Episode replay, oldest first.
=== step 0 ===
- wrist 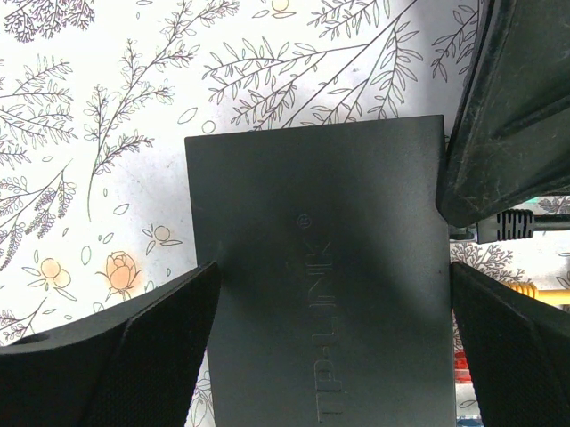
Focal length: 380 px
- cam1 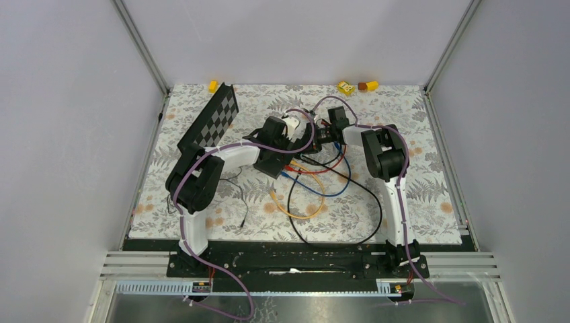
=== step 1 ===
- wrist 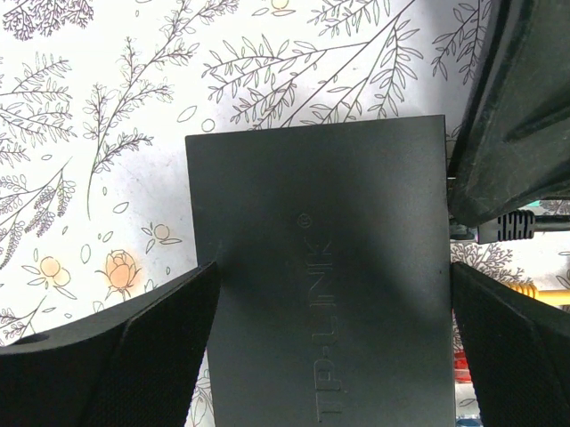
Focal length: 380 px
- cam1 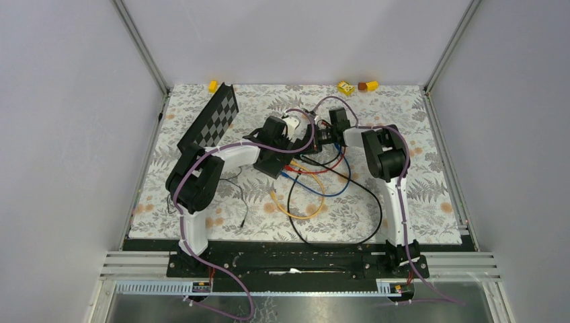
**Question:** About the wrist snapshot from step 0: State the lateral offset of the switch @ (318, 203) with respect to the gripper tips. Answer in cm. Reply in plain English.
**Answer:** Should be 0.6 cm to the left.

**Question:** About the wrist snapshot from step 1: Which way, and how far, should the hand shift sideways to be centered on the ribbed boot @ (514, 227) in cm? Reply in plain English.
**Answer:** Just about 7.0 cm to the right.

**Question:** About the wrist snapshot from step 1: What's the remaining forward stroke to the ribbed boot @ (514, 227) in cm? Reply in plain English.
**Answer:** Something like 1.1 cm.

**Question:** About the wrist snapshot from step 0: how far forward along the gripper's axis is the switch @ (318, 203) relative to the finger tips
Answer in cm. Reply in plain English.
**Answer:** 1.5 cm or so.

